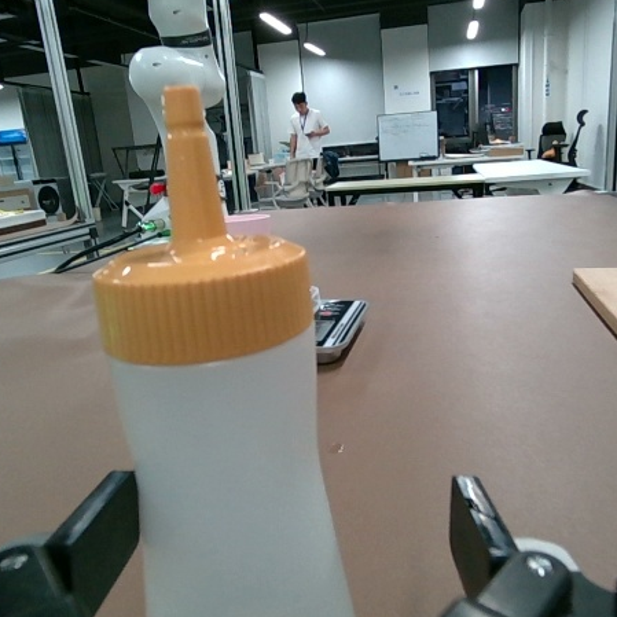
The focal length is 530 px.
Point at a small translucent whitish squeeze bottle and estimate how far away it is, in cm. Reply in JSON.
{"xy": [208, 313], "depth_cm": 12.3}
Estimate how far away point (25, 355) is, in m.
0.547
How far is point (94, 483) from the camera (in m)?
0.316
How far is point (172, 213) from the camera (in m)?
0.138
